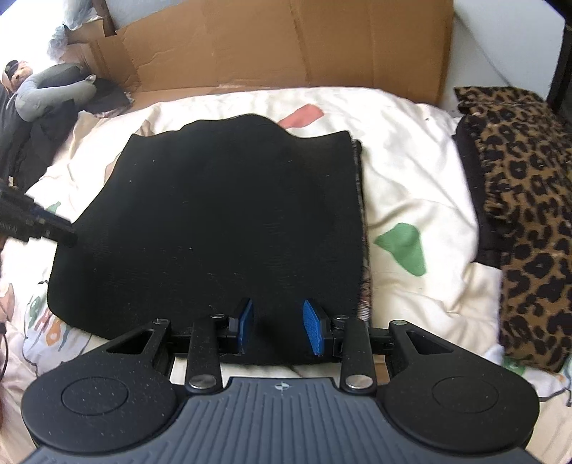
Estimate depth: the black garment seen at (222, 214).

23.1 cm

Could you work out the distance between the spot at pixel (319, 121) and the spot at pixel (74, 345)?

40.4 cm

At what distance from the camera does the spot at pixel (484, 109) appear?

20.6 cm

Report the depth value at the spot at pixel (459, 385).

4.7 cm

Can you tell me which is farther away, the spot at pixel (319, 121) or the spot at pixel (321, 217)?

the spot at pixel (319, 121)

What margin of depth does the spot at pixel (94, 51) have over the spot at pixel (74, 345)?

28.2 cm

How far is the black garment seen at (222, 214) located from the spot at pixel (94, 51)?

77.7 cm

